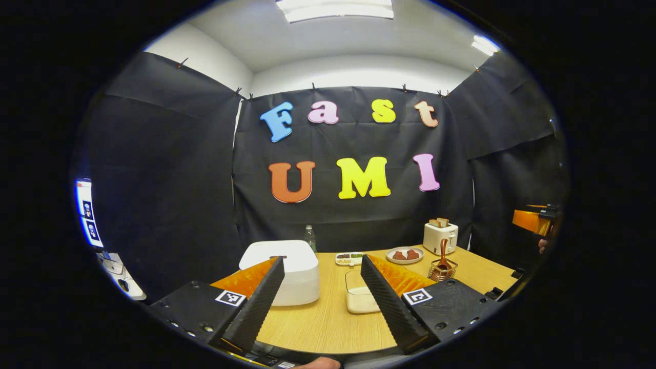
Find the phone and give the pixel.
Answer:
[85,212]

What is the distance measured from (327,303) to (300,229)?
2.123 feet

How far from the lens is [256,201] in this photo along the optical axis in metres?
1.033

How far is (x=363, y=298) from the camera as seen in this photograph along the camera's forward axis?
0.354 m

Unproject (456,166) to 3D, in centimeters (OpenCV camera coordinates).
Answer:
(87.8, -15.3, 85.5)

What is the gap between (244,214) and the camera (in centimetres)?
104.6

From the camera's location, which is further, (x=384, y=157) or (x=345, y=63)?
(x=345, y=63)

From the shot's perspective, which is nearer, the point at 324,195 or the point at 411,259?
the point at 411,259

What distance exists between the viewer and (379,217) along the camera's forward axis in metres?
0.994

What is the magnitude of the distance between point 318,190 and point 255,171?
470 mm

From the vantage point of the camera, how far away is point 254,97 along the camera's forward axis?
45.96 inches

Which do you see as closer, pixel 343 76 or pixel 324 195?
pixel 324 195

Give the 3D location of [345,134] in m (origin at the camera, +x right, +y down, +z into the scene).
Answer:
(0.115, -0.402, 1.058)

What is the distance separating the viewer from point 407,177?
3.239ft

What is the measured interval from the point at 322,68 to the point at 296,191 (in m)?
1.493

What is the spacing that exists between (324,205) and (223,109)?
1113 mm

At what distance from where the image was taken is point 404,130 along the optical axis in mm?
1002

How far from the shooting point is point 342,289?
0.490 metres
